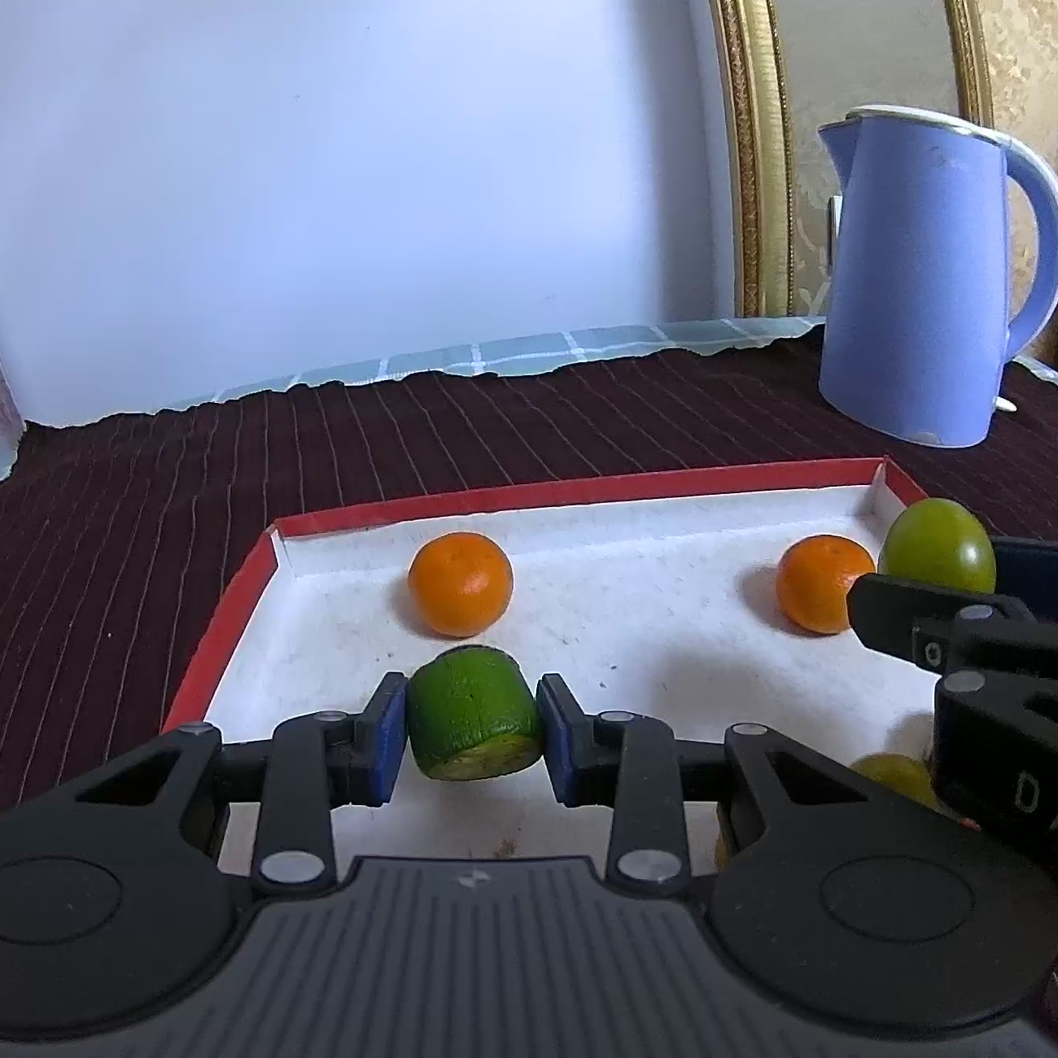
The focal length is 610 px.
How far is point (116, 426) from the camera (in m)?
0.553
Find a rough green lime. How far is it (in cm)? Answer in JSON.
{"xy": [471, 710], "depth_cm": 13.2}
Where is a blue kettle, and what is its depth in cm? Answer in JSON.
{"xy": [919, 343], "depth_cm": 31.1}
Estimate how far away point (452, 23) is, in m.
0.558
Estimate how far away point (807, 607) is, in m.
0.214
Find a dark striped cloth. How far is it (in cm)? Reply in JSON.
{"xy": [41, 659], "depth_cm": 27.2}
